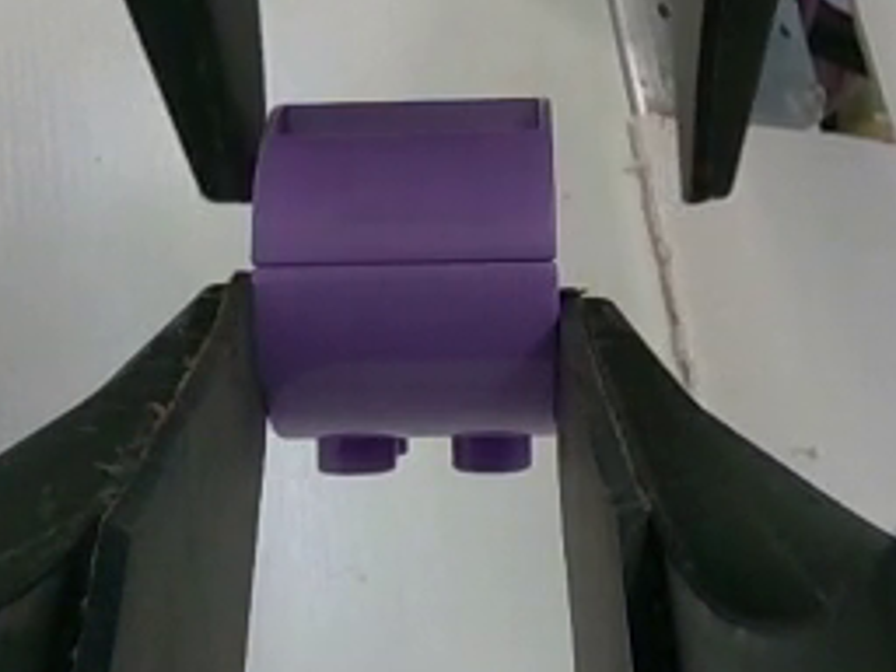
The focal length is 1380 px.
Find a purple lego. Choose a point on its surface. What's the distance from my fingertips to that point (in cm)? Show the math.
Where the fingertips would meet: at (413, 329), depth ~ 14.9 cm
Purple lego: at (404, 229), depth ~ 14.3 cm
Forward = object depth - fingertip depth = 14.3 - 14.9 = -0.6 cm
Right of the fingertips ~ -0.1 cm
Down from the fingertips ~ -1.1 cm
Straight-line distance = sqrt(forward**2 + right**2 + down**2) = sqrt((-0.6)**2 + (-0.1)**2 + (-1.1)**2) = 1.3 cm
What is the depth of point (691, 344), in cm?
45.0
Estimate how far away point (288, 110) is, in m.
0.153
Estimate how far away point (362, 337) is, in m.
0.144
